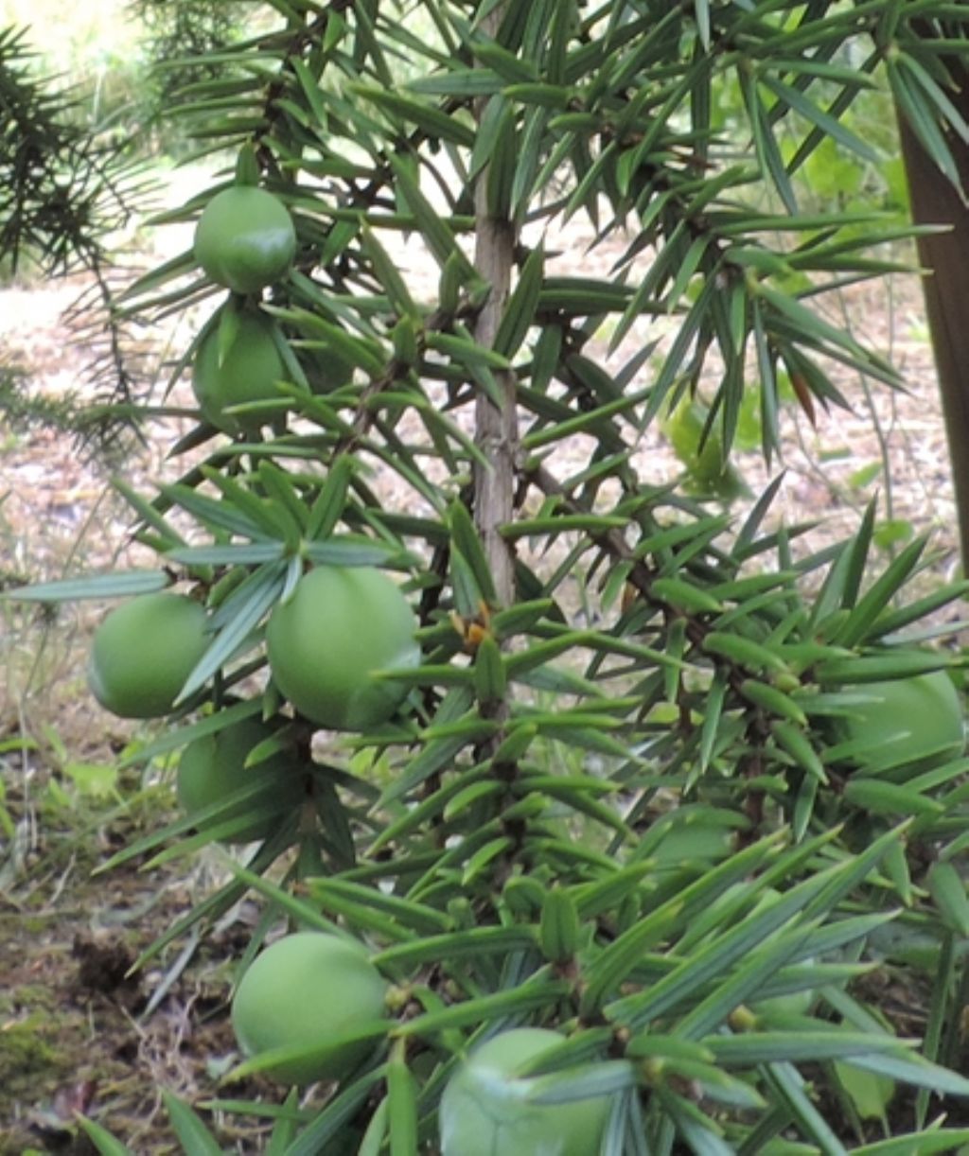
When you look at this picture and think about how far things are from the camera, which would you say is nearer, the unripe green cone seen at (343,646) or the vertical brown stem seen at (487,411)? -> The unripe green cone.
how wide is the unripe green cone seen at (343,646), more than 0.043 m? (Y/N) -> N.
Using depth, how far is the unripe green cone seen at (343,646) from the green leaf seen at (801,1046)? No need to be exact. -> Roughly 0.07 m.
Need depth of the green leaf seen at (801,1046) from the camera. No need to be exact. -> Roughly 0.23 m.
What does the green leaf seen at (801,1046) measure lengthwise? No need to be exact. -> Roughly 0.03 m.
